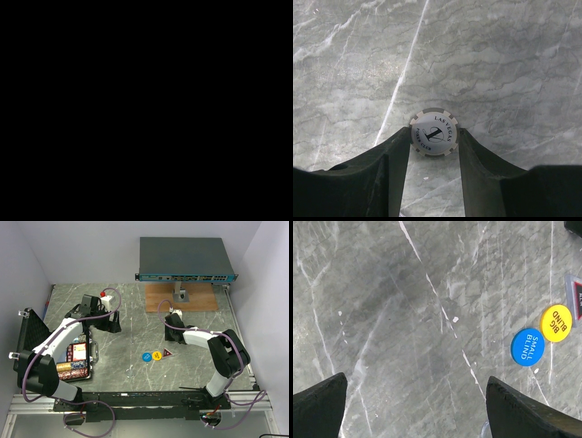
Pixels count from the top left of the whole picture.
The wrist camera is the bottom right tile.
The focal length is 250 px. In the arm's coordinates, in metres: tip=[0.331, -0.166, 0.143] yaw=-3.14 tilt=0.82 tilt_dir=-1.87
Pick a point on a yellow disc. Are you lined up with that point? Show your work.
Yellow disc: pixel (556, 322)
Going straight down, the gripper lands at: (384, 352)
Error right in the image ≈ 0.227 m
Error up in the image ≈ 0.037 m
Image right, in the arm's axes = (cos(yaw), sin(yaw)) = (cos(-3.14), sin(-3.14)) = (-1.000, -0.002)
Image up, in the arm's axes = (-sin(yaw), cos(yaw)) = (0.002, -1.000)
Move = error right × image right + error up × image up = 0.227 × (-1.000, -0.002) + 0.037 × (0.002, -1.000) = (-0.227, -0.037) m
New position = tip + move = (0.331, -0.166) + (-0.227, -0.037) = (0.104, -0.203) m
Length of the move = √((-0.227)² + (-0.037)²) = 0.230 m
Lined up (within 0.02 m)? 0.230 ≥ 0.02, so no
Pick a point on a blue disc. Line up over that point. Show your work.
Blue disc: pixel (528, 346)
Going straight down, the gripper lands at: (384, 352)
Error right in the image ≈ 0.185 m
Error up in the image ≈ 0.005 m
Image right, in the arm's axes = (cos(yaw), sin(yaw)) = (cos(-3.14), sin(-3.14)) = (-1.000, -0.002)
Image up, in the arm's axes = (-sin(yaw), cos(yaw)) = (0.002, -1.000)
Move = error right × image right + error up × image up = 0.185 × (-1.000, -0.002) + 0.005 × (0.002, -1.000) = (-0.185, -0.005) m
New position = tip + move = (0.331, -0.166) + (-0.185, -0.005) = (0.146, -0.171) m
Length of the move = √((-0.185)² + (-0.005)²) = 0.185 m
Lined up to begin with (within 0.02 m)? 0.185 ≥ 0.02, so no
